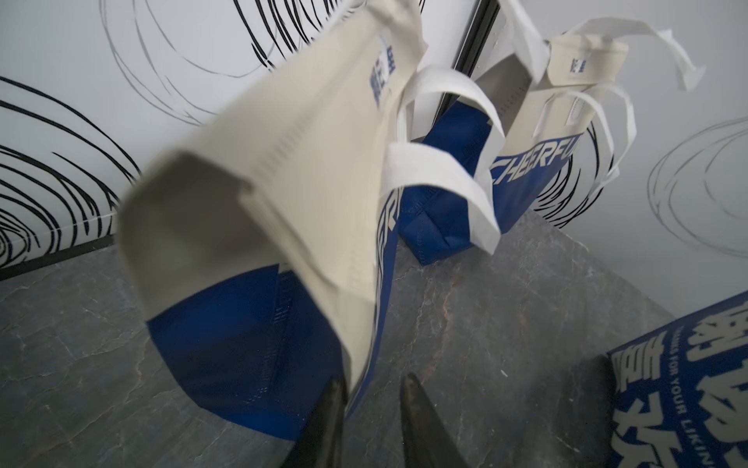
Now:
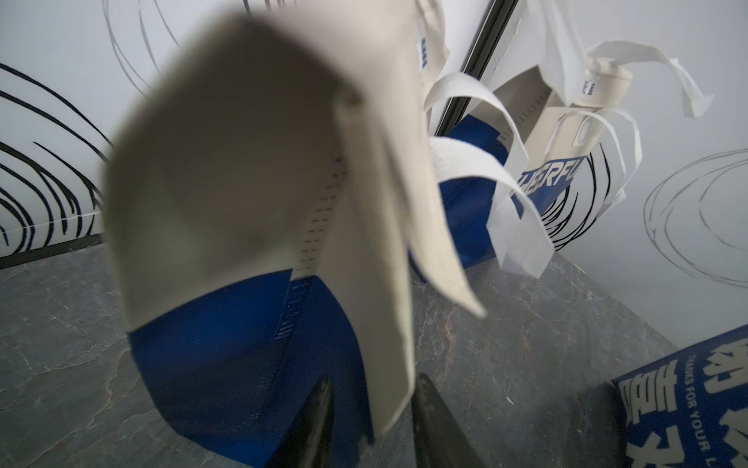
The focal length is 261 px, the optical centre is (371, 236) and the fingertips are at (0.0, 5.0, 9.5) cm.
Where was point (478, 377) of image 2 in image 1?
[474, 353]
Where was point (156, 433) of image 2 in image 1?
[181, 406]
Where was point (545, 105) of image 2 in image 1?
[528, 91]
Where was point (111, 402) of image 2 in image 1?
[141, 381]
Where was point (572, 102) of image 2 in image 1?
[558, 84]
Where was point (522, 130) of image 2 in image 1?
[506, 117]
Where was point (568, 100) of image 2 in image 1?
[554, 82]
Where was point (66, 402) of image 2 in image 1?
[103, 382]
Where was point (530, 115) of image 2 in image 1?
[518, 99]
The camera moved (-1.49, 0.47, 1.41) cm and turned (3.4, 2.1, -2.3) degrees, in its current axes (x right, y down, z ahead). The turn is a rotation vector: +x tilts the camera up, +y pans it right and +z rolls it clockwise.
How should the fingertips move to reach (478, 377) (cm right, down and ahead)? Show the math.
Same point in image 1: (474, 353)
Lens distortion: small
With the camera's turn undone = (474, 353) rotated by (-3.4, -2.1, 2.3) degrees = (461, 374)
Disparity in x = 461 − 478 = -17 px
Pixels from centre = 461 − 371 = 90 px
Depth = (focal length × move right − pixels from centre × move ahead) ÷ disparity = (261 × (-1.49) − 90 × 1.41) ÷ (-17) = (-388.89 − 126.9) ÷ (-17) = -515.79 ÷ (-17) = 30.3 cm
Right of the camera ≈ 12.5 cm
Down from the camera ≈ 15.3 cm
Offset = (right, down, depth) − fingertips = (12.5, 15.3, 30.3) − (0.0, 5.0, 9.5) = (12.5, 10.3, 20.8) cm
Between the fingers? no
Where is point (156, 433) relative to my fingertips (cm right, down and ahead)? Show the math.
Same point in image 1: (181, 406)
Lens distortion: small
With the camera's turn undone = (181, 406) rotated by (-3.4, -2.1, 2.3) degrees = (150, 426)
Disparity in y = 426 − 433 = -7 px, too small to triangulate
Estimated depth ≈ 19.5 cm
Right of the camera ≈ -16.2 cm
Down from the camera ≈ 13.8 cm
Offset = (right, down, depth) − fingertips = (-16.2, 13.8, 19.5) − (0.0, 5.0, 9.5) = (-16.2, 8.8, 10.0) cm
Between the fingers? no
